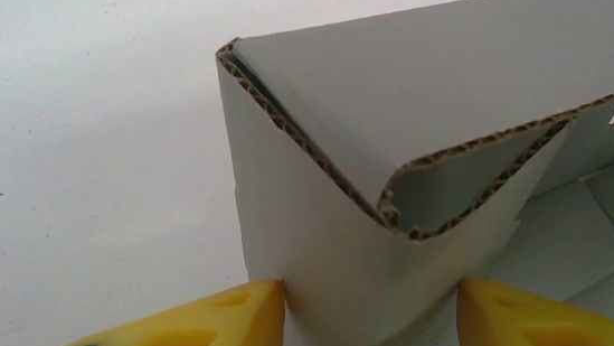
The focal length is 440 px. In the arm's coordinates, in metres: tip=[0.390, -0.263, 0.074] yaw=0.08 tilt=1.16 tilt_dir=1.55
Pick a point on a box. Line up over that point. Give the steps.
Box: at (396, 138)
Where the gripper would land: (363, 301)
Error right in the picture ≈ -0.007 m, ignoring height (the point only appears right of the landing spot because of the viewpoint)
Error up in the picture ≈ 0.004 m
Picture right, in the arm's axes = (cos(yaw), sin(yaw)) = (cos(0.08), sin(0.08)) = (0.997, 0.080)
Picture up, in the arm's axes = (-sin(yaw), cos(yaw)) = (-0.080, 0.997)
Move = error right · picture right + error up · picture up = -0.007 · (0.997, 0.080) + 0.004 · (-0.080, 0.997) = (-0.007, 0.003) m
Target = tip + move = (0.390, -0.263) + (-0.007, 0.003) = (0.383, -0.260) m
Length of the move = √((-0.007)² + 0.003²) = 0.008 m
Lined up before the move (within 0.02 m)? 0.008 < 0.02, so yes
